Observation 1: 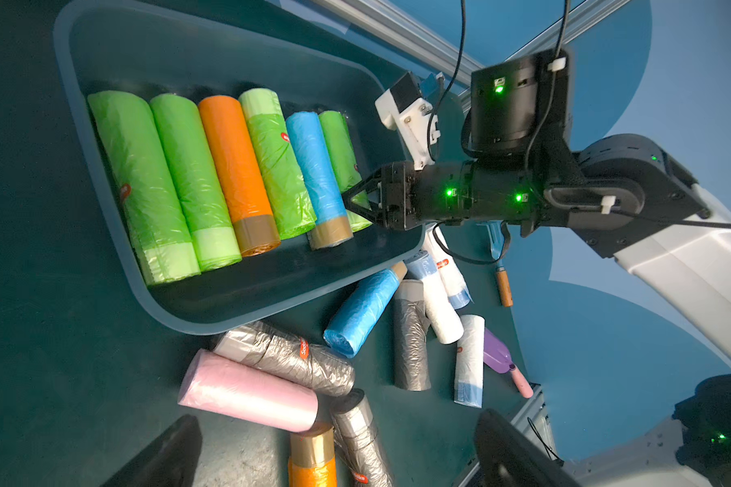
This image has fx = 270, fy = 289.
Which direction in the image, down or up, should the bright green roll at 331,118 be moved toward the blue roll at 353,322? down
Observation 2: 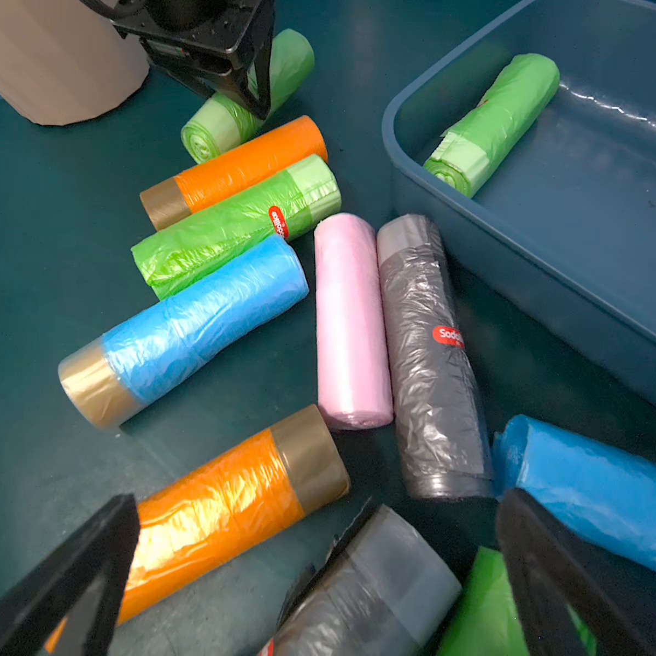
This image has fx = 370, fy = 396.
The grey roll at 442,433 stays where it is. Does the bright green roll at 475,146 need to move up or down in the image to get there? down
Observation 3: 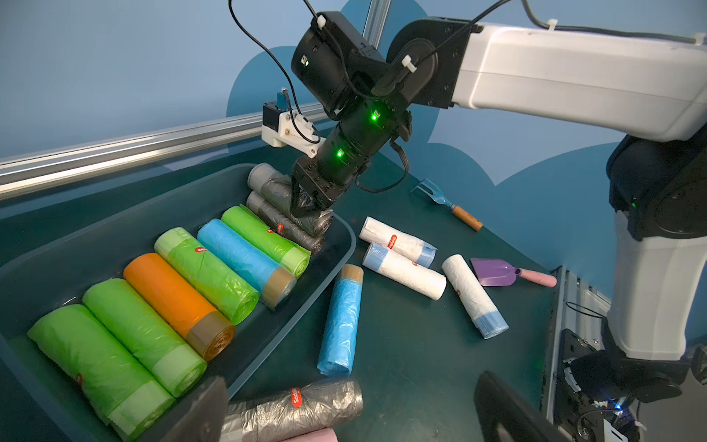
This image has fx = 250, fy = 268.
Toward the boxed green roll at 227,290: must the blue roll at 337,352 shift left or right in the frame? left
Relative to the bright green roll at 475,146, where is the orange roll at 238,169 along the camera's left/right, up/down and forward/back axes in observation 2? left 17.5 centimetres, down 0.8 centimetres, forward 2.0 centimetres
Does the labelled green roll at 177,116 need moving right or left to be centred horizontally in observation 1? right
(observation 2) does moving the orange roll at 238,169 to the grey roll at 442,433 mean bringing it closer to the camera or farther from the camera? closer
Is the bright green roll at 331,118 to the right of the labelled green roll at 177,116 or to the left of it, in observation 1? right
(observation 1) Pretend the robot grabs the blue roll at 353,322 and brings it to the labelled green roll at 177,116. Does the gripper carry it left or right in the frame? left
